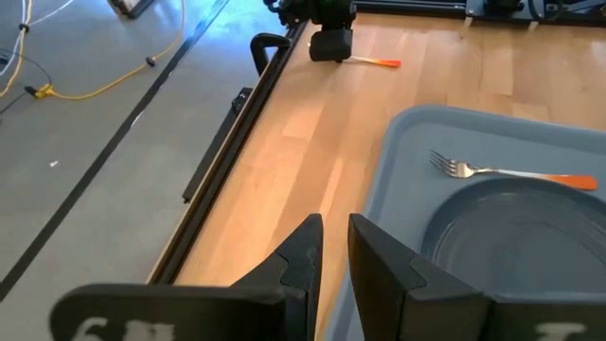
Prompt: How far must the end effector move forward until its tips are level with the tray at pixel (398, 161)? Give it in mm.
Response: 327

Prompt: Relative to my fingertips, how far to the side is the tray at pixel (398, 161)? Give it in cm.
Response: 12.3 right

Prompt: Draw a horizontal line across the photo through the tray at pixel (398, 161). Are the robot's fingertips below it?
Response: yes

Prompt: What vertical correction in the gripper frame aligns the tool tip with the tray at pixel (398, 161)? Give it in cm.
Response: 7.9 down

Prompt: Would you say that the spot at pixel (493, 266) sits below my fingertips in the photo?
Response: yes

